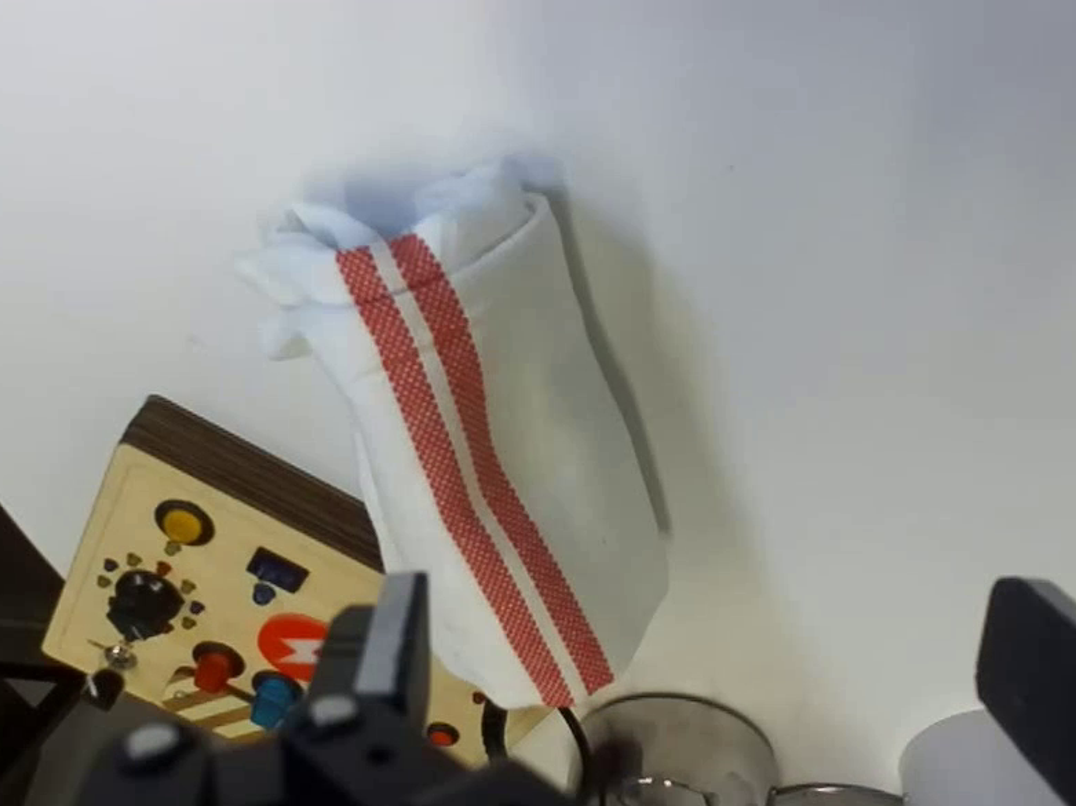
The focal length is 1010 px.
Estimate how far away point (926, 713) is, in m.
0.431
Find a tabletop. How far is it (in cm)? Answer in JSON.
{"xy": [911, 345], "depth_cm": 31.8}
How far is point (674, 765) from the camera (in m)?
0.430
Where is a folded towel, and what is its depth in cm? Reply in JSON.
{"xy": [485, 437], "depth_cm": 29.4}
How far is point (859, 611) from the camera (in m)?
0.400
